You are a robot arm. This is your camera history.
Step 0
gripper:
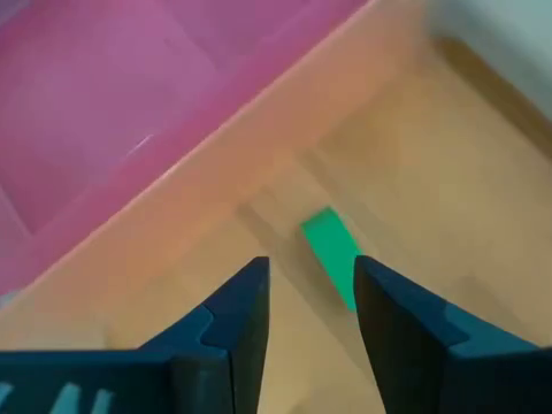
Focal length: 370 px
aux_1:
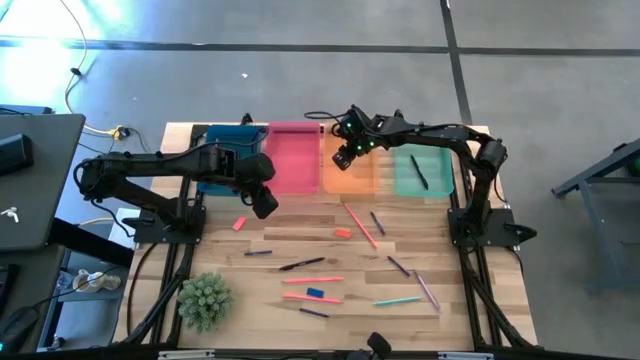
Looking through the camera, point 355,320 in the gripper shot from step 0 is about 18.1cm away.
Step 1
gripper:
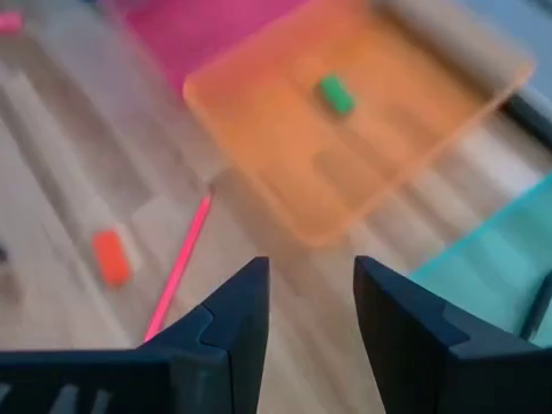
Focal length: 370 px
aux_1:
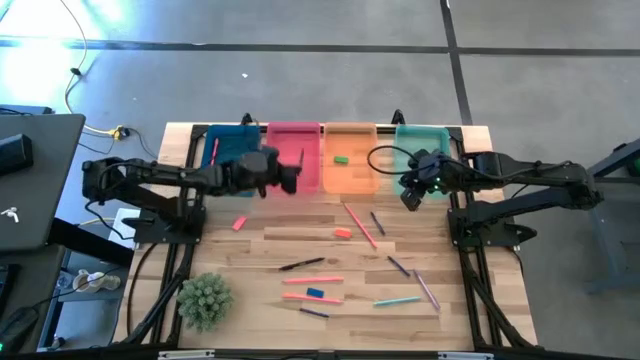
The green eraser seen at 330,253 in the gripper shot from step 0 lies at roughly 17.9cm from the camera.
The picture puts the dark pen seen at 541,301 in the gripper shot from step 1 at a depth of 30.2cm.
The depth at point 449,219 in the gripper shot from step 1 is 33.8cm.
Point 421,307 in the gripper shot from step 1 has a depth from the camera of 7.3cm.
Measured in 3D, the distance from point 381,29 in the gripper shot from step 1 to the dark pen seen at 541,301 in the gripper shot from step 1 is 31.9cm.
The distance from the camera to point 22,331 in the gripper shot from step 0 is 15.6cm.
